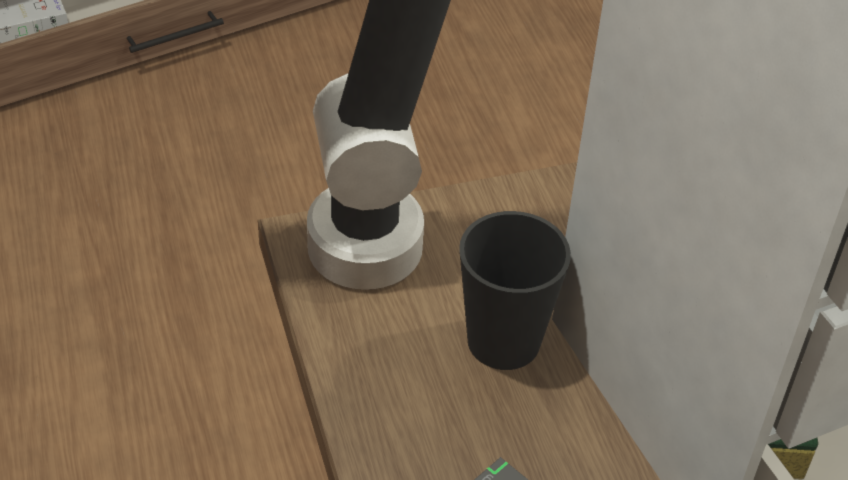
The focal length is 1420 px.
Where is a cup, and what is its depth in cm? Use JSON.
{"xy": [514, 264], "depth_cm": 93.6}
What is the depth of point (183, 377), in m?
1.94
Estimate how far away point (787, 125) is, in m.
0.65
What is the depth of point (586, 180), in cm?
85.5
